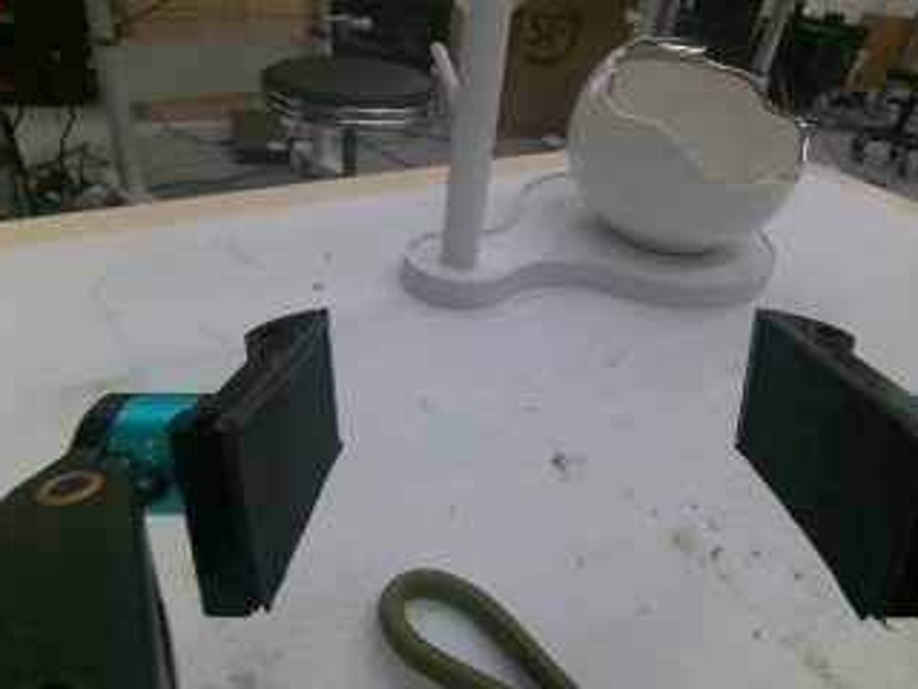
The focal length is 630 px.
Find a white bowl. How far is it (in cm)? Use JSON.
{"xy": [684, 147], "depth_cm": 31.1}
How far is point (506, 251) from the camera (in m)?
0.350
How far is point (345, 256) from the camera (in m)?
0.347
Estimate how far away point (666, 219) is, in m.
0.342
